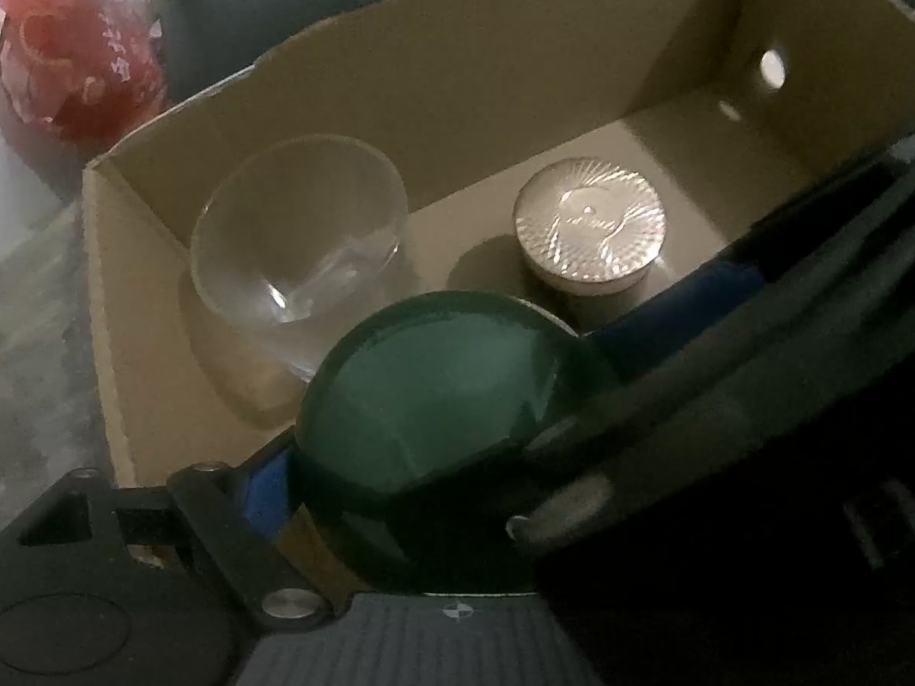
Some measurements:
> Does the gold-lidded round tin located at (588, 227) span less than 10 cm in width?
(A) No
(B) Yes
(B) Yes
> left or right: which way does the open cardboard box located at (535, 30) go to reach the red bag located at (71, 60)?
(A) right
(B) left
(B) left
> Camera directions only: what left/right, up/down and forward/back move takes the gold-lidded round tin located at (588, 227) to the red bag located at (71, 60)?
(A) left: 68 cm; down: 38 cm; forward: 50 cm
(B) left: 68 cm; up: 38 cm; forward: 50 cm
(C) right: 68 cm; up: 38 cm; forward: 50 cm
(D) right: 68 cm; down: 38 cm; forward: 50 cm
(B) left: 68 cm; up: 38 cm; forward: 50 cm
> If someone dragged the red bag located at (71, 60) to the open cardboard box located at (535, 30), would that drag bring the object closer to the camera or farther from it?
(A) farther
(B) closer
(B) closer
